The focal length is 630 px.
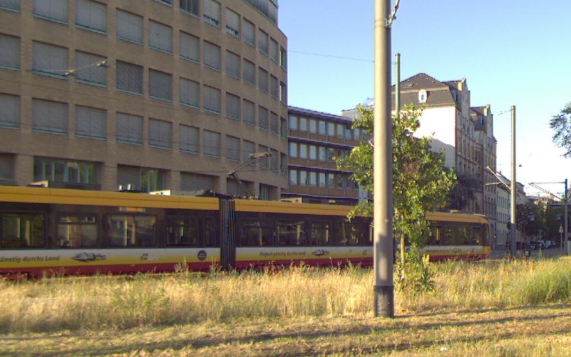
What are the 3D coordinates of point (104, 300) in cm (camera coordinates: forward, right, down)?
(1243, -333, 222)

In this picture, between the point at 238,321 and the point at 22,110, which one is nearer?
the point at 238,321

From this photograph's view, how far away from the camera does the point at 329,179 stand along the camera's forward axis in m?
79.7

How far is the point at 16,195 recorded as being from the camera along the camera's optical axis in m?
23.0

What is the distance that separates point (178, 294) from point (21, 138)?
108 feet

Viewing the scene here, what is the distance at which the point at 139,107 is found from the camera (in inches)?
1910

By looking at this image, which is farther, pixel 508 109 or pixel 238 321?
pixel 508 109

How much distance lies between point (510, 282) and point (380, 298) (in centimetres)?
391

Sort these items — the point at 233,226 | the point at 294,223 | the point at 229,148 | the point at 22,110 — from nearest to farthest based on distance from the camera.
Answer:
the point at 233,226, the point at 294,223, the point at 22,110, the point at 229,148

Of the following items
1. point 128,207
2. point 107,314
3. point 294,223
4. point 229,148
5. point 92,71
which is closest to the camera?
point 107,314

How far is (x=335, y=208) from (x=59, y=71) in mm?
22203

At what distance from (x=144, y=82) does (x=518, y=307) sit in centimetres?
4141

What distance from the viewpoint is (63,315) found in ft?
34.6

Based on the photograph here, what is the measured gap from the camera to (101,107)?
4650 centimetres

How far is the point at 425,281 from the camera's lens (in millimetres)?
15322

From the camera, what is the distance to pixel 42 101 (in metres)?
43.9

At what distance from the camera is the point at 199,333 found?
9.05 meters

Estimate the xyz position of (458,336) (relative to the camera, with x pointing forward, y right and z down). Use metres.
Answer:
(7.39, 2.09, 1.84)

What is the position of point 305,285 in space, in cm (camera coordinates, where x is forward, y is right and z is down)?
(1356, 43, 221)

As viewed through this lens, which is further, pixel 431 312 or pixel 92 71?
pixel 92 71

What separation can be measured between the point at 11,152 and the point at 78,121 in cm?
458

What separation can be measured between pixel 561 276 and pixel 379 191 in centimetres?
568

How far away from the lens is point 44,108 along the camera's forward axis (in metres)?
44.0
